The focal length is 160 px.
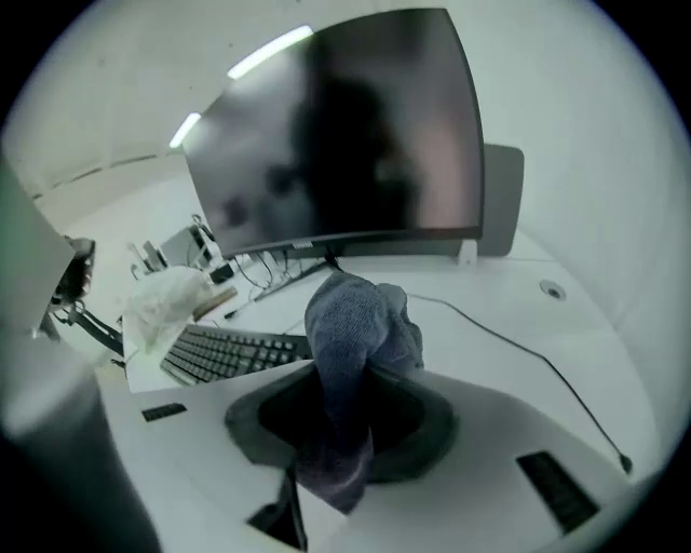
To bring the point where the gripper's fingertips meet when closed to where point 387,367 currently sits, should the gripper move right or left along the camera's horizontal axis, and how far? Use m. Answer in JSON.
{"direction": "right", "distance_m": 0.029}

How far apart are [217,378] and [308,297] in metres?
0.22

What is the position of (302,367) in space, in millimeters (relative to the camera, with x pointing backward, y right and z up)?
(-84, -25, -51)

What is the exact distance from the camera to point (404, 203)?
0.21 metres

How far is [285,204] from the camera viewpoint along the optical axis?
10.59 inches

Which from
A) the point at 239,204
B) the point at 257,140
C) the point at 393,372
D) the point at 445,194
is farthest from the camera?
the point at 239,204

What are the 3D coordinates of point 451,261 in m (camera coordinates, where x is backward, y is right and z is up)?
(-0.335, 0.240, 0.036)

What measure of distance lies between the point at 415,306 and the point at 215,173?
0.50m

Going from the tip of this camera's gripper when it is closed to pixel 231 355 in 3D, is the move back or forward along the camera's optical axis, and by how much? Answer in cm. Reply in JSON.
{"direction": "forward", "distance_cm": 11.3}

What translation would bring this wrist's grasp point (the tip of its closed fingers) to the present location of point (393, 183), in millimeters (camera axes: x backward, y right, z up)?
(-95, 71, 183)

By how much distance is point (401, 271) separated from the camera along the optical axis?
1.132 ft

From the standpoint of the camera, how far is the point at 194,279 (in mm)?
404

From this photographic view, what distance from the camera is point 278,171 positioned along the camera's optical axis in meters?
0.24

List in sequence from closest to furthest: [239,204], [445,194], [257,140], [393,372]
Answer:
[393,372] → [445,194] → [257,140] → [239,204]

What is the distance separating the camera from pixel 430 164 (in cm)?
17.3

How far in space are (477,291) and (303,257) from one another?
1.461 feet

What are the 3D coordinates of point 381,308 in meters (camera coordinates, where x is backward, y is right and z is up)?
(-0.098, 0.021, -0.019)

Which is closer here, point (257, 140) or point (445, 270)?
point (257, 140)

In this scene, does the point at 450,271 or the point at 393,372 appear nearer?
the point at 393,372

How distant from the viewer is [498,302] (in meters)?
0.22

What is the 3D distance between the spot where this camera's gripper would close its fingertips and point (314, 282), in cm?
28.5

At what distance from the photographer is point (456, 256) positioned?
33.7cm

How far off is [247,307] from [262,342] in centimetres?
17.2

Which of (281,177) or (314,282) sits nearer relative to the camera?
(281,177)

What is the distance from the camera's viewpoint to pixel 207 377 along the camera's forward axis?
189mm

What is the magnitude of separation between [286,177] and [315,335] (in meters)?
0.27

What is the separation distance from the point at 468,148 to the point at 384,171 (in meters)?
0.12
